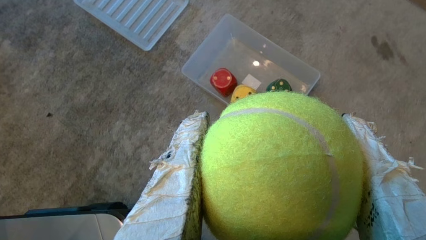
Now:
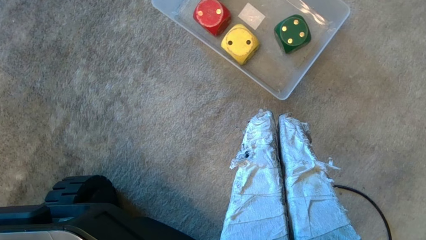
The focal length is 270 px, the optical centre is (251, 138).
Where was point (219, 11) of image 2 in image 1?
[229, 77]
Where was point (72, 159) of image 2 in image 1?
[100, 194]
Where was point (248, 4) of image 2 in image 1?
[249, 74]
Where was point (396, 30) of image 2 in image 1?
[358, 91]
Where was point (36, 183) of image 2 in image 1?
hidden
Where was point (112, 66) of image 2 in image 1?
[144, 118]
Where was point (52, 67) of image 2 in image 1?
[98, 120]
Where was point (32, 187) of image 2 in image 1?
hidden
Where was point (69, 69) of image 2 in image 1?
[111, 121]
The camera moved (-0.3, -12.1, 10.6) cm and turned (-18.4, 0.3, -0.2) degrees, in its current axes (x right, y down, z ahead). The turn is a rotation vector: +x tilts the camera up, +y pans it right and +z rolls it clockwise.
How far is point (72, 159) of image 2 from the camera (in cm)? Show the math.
In image 1: (100, 194)
Lens distortion: small
Without the rotation = (100, 194) rotated by (18.4, -0.3, 0.2) degrees = (100, 106)
Disparity in y = 106 - 159 = -53 px
Pixels from centre = 106 - 138 = -32 px
Depth = (focal length * move down - pixels from centre * move ahead) / disparity = (270 * (-12.1) - (-32) * 10.6) / (-53) = (-3267 - (-339.2)) / (-53) = -2927.8 / (-53) = 55.2 cm
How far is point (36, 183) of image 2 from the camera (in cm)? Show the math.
In image 1: hidden, so can't triangulate
Depth by eye: about 55.3 cm
